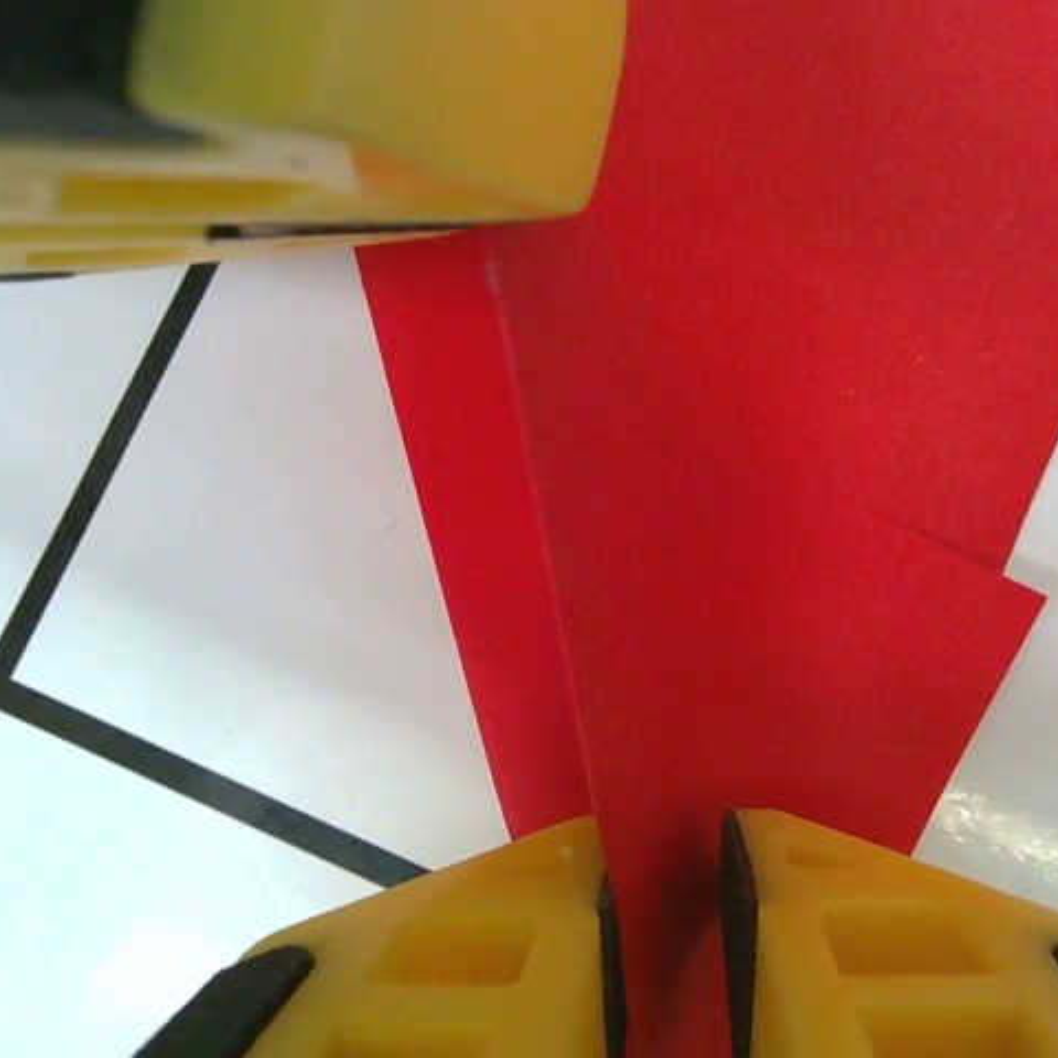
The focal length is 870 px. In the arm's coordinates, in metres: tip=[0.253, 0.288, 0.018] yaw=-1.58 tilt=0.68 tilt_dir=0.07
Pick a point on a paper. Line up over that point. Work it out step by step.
Paper: pixel (838, 331)
Where the gripper would land: (681, 856)
Offset right in the picture ≈ 0.020 m
Offset up in the picture ≈ 0.060 m
Picture right, in the arm's axes = (cos(yaw), sin(yaw)) = (cos(-1.58), sin(-1.58)) = (-0.009, -1.000)
Picture up, in the arm's axes = (-sin(yaw), cos(yaw)) = (1.000, -0.009)
Move = offset right × picture right + offset up × picture up = 0.020 × (-0.009, -1.000) + 0.060 × (1.000, -0.009) = (0.060, -0.021) m
New position = tip + move = (0.253, 0.288) + (0.060, -0.021) = (0.313, 0.267) m
Distance to move = √(0.060² + (-0.021)²) = 0.064 m
Lined up before the move (within 0.02 m)? 0.064 ≥ 0.02, so no
